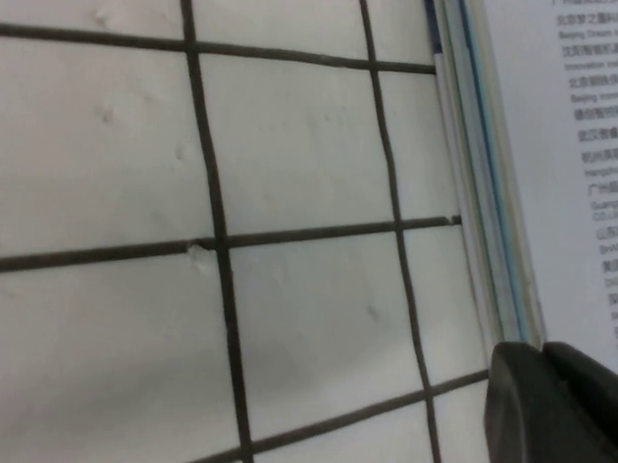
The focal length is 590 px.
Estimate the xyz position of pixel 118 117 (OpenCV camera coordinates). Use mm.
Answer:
(-41, -24, 127)

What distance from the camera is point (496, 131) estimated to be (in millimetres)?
188

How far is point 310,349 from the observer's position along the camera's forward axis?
141 millimetres

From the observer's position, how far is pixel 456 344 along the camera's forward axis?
16.5 centimetres

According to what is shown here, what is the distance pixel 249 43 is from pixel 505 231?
0.311 feet

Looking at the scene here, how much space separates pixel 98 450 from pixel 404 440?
2.97 inches

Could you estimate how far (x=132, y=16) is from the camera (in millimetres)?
133

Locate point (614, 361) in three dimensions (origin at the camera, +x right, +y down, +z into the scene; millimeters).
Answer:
(102, 43, 199)

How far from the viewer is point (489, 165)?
18.5 cm

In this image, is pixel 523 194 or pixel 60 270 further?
pixel 523 194

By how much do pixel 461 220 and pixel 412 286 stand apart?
29 millimetres

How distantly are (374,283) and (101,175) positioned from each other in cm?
7.2

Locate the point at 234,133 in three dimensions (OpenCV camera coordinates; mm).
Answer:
(-18, -23, 141)

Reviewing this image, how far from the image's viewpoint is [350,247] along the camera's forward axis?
0.152 metres

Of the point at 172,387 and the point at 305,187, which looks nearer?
the point at 172,387

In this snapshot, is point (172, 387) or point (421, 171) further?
point (421, 171)

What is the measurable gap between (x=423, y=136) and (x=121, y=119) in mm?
86

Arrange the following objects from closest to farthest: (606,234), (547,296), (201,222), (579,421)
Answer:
(579,421) → (201,222) → (547,296) → (606,234)

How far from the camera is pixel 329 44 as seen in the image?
161 mm

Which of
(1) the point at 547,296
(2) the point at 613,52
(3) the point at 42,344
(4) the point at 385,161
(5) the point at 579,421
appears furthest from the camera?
(2) the point at 613,52

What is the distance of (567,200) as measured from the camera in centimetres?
20.2

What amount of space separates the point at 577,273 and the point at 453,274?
0.055 m

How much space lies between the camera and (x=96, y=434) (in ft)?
0.368
